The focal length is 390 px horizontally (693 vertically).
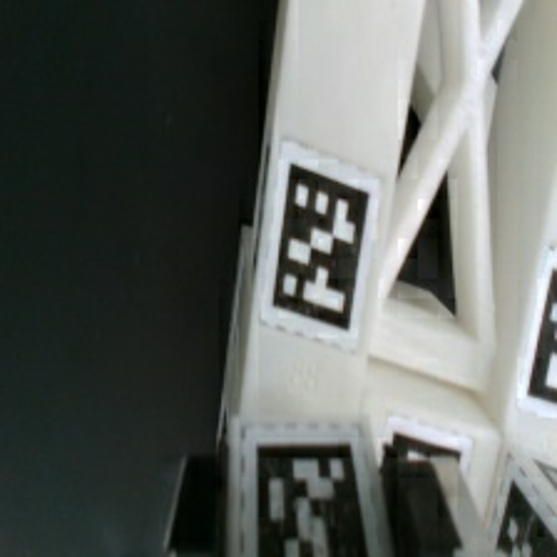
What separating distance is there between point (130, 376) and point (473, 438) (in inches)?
6.22

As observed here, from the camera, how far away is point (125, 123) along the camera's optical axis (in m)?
0.180

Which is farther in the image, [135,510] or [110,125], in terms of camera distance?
[135,510]

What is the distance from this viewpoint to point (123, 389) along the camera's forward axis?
19.7 centimetres

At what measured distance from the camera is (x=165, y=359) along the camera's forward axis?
0.646 feet

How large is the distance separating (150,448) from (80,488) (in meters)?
0.037

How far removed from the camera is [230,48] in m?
0.180

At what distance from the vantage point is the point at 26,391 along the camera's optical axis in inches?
7.57

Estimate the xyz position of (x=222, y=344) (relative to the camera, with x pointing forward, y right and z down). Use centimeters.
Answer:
(19.9, -3.0, 2.0)

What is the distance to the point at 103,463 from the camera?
201 mm

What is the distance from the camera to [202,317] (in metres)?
0.196

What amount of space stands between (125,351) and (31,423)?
0.167ft

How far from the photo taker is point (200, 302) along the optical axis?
0.638ft

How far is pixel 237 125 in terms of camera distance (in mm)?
185

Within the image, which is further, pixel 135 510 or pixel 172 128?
pixel 135 510

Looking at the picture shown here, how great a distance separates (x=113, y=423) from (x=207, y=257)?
68mm

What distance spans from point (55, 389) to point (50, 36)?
93mm

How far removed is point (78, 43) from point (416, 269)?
15.8cm

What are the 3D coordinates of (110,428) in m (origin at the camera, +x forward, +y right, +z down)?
(0.199, -0.087, 0.044)

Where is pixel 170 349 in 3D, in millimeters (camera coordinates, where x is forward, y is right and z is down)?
(197, -56, 21)
